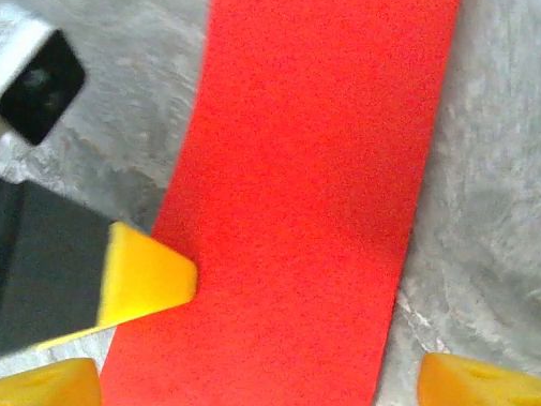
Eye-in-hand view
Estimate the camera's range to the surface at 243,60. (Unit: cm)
Approx. 15.9 centimetres.
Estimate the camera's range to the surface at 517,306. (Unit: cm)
Approx. 10.8 centimetres.
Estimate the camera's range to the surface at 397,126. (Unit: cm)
Approx. 12.6 centimetres.
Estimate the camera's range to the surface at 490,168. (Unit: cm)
Approx. 11.2 centimetres.
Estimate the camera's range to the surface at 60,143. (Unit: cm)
Approx. 25.1 centimetres.
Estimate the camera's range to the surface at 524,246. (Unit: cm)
Approx. 10.7 centimetres.
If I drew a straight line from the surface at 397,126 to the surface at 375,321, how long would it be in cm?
Approx. 5.9 centimetres.
